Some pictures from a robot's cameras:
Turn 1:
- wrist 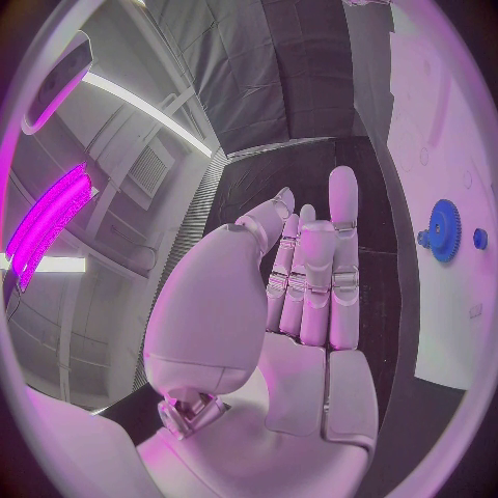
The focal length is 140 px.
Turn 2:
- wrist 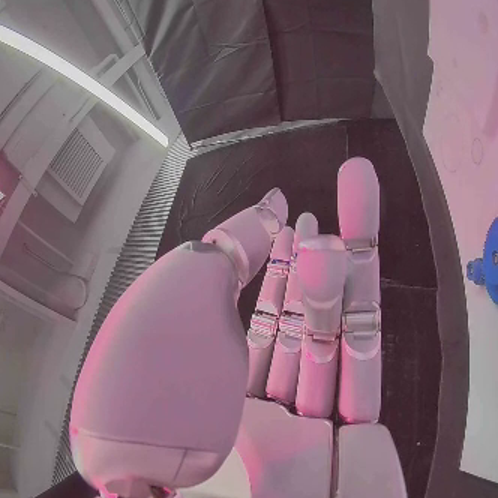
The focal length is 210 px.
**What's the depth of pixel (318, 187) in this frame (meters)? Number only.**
0.88

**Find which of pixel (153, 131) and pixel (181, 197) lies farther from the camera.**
pixel (153, 131)

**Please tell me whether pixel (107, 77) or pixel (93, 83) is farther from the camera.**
pixel (107, 77)

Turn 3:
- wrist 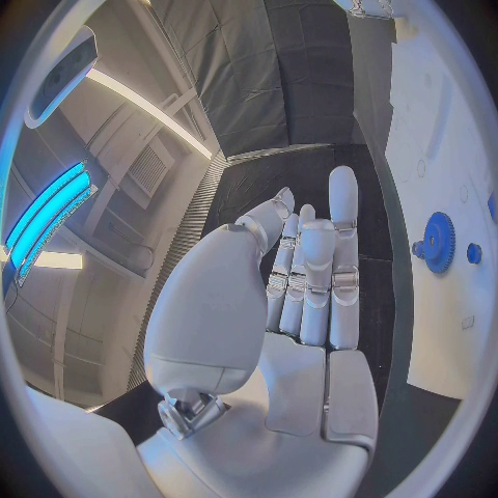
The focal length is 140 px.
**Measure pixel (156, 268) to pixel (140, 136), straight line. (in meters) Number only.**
1.17

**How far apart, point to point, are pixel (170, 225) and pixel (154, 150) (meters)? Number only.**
0.85

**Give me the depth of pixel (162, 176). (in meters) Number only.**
1.58

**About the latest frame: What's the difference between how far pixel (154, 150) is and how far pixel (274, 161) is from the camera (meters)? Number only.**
0.29

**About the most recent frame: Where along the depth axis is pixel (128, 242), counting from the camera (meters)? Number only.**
1.28

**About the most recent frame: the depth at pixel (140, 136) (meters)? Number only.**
1.04

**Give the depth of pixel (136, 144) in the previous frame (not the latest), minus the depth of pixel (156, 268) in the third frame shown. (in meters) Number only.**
0.65

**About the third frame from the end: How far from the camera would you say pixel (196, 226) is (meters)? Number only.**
1.18

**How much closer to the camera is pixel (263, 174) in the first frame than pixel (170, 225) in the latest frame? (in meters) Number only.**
0.45

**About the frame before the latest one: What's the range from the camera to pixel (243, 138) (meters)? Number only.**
1.24

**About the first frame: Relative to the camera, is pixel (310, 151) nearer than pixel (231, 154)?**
yes

